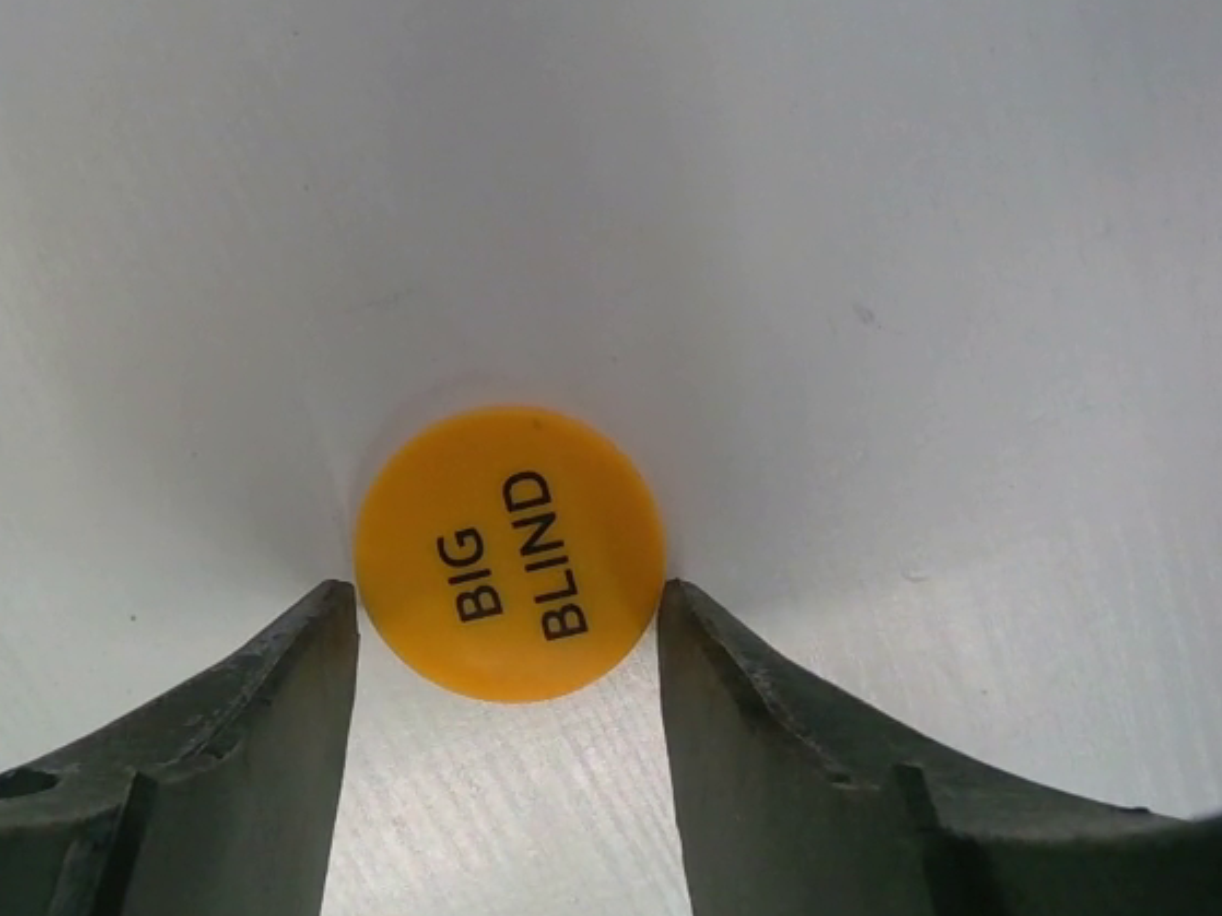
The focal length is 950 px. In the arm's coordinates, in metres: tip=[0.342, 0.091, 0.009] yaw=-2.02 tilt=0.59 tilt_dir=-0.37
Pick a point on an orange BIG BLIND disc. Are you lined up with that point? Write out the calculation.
Orange BIG BLIND disc: pixel (510, 552)
Where the gripper would land: (507, 596)
Offset right in the picture ≈ 0.001 m
Offset up in the picture ≈ 0.011 m
Picture right, in the arm's axes = (cos(yaw), sin(yaw)) = (cos(-2.02), sin(-2.02)) = (-0.434, -0.901)
Picture up, in the arm's axes = (-sin(yaw), cos(yaw)) = (0.901, -0.434)
Move = offset right · picture right + offset up · picture up = 0.001 · (-0.434, -0.901) + 0.011 · (0.901, -0.434) = (0.009, -0.006) m
Target = tip + move = (0.342, 0.091) + (0.009, -0.006) = (0.351, 0.085) m
Length of the move = √(0.009² + (-0.006)²) = 0.011 m
Lined up (within 0.02 m)? 0.011 < 0.02, so yes
